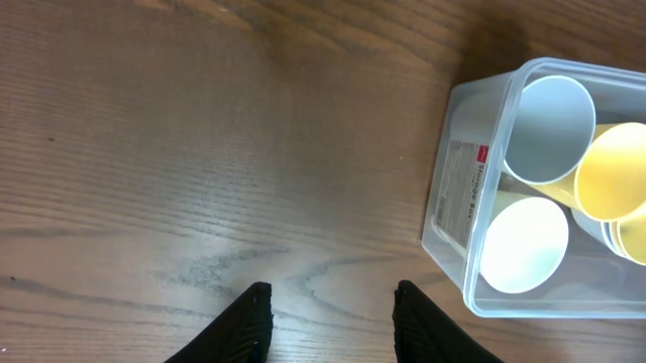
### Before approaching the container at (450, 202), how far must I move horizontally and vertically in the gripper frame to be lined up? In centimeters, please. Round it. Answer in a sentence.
The gripper should go 10 centimetres to the right and 6 centimetres down.

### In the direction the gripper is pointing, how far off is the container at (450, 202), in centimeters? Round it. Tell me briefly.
Approximately 17 centimetres.

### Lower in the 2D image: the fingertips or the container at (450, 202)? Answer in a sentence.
In the 2D image, the fingertips appear lower than the container at (450, 202).

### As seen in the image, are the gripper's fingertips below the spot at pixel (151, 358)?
No.

